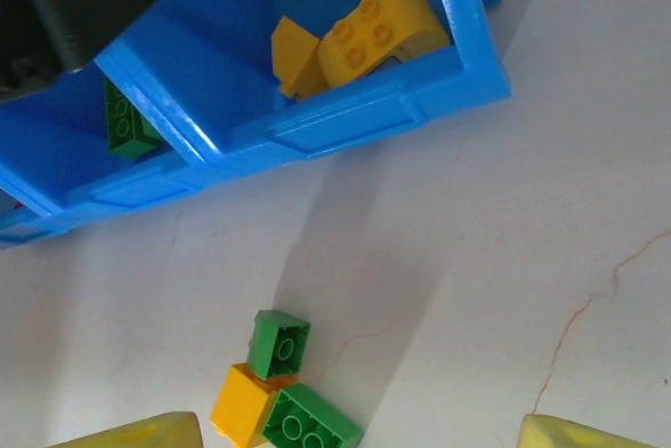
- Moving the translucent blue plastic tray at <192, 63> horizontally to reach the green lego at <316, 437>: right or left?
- Right
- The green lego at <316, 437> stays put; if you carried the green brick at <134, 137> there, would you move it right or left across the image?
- Right
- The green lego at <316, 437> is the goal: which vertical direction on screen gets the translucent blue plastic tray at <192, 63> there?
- Down
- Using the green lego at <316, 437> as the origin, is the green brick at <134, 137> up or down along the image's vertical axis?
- Up
